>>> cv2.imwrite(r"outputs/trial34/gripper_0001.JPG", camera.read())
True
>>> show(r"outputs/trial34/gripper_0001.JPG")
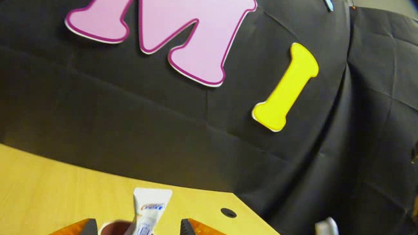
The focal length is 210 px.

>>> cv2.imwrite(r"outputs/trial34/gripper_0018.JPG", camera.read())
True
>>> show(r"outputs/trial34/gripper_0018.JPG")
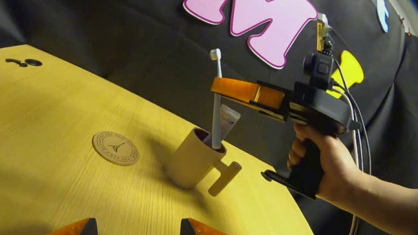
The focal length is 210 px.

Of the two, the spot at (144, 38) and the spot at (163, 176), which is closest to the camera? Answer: The spot at (163, 176)
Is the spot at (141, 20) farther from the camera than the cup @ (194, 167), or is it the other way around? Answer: The spot at (141, 20)
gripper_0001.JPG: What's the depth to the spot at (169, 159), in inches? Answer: 20.6in
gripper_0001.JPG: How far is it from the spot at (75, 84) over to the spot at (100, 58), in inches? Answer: 3.0in
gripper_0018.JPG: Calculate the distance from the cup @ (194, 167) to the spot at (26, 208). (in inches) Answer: 10.5in
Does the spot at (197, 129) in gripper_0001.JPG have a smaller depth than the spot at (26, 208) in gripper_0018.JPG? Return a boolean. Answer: False
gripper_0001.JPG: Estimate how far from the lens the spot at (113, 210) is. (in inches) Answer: 13.4in
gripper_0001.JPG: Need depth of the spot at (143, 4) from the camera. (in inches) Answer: 12.9in
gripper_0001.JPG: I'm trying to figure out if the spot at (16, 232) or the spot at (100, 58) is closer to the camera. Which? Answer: The spot at (16, 232)
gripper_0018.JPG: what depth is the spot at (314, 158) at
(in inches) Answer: 9.5in
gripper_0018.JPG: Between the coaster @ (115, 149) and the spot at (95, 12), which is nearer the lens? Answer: The coaster @ (115, 149)
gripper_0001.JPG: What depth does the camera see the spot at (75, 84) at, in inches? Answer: 13.0in
